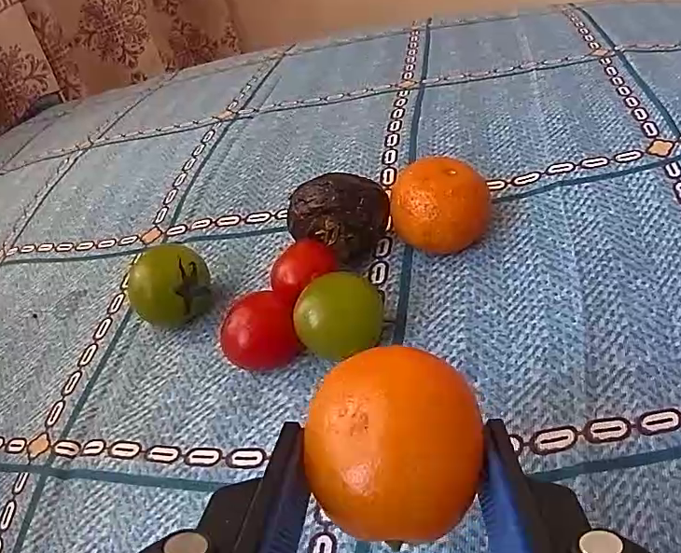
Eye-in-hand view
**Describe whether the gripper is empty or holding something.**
The gripper is holding an orange fruit between its jaws.

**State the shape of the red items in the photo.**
The red items are round.

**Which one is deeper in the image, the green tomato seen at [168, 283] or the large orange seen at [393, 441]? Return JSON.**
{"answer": "green tomato"}

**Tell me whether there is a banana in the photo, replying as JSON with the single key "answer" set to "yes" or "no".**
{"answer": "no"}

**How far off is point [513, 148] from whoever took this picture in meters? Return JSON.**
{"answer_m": 0.259}

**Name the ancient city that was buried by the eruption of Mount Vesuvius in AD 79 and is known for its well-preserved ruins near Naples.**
Pompeii

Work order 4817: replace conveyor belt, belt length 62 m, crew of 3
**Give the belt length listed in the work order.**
62 m

